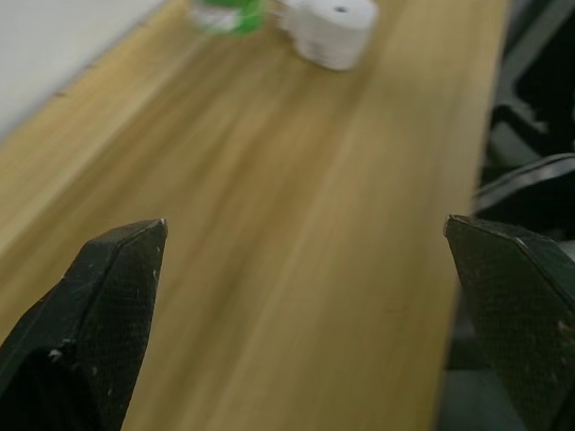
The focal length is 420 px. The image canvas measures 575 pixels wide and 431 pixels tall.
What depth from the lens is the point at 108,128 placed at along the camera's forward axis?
290 millimetres

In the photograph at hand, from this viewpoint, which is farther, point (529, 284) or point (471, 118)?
point (471, 118)

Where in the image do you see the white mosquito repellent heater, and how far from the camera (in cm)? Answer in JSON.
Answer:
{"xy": [331, 24], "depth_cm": 32.6}

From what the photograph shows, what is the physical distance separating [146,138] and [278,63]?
13.9cm

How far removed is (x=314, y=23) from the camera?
1.086 feet

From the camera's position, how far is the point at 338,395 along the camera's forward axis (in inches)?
8.66

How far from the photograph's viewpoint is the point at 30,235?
23.6 centimetres

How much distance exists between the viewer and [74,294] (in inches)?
2.60

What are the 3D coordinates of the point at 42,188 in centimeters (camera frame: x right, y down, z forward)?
(-15.2, -1.7, 25.4)

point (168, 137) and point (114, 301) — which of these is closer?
point (114, 301)

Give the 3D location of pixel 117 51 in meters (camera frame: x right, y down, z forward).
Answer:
(-0.134, -0.130, 0.322)

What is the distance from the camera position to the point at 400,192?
12.01 inches

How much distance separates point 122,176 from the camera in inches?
10.63

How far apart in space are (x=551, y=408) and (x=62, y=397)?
0.245 feet

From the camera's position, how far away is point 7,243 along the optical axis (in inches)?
9.06

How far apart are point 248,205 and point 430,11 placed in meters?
0.340

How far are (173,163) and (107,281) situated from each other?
225 millimetres

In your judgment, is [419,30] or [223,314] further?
[419,30]
